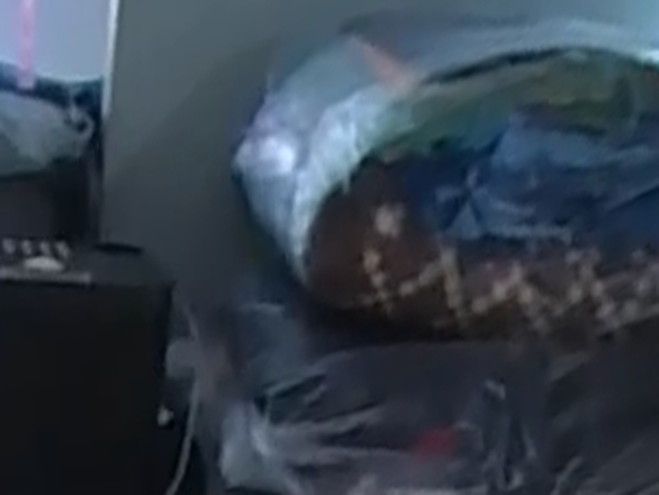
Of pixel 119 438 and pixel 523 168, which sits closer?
pixel 523 168

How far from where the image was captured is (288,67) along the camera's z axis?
1070 millimetres

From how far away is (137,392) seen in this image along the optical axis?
1.005m

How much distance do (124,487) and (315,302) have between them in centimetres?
24.2

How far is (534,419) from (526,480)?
0.051m

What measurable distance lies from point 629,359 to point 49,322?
37.9cm

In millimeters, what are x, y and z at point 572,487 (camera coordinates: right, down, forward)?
(148, 146, 917)

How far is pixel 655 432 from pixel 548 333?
0.296 ft

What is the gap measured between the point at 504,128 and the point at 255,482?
0.888ft

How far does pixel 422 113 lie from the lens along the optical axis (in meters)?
0.909

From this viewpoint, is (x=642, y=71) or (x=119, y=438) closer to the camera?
(x=642, y=71)

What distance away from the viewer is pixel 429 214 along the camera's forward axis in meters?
0.892

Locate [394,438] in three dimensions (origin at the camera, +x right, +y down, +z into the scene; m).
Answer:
(0.040, 0.119, 0.931)

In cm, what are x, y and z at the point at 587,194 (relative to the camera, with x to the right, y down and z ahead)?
(15.8, -3.2, 92.3)

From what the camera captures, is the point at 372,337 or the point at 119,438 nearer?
the point at 372,337

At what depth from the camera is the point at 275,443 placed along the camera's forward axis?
939mm

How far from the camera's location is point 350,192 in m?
0.900

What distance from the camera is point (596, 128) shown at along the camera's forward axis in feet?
2.992

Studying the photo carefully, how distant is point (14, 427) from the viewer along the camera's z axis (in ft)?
3.271

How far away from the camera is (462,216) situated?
896mm

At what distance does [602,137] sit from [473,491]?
0.750 feet
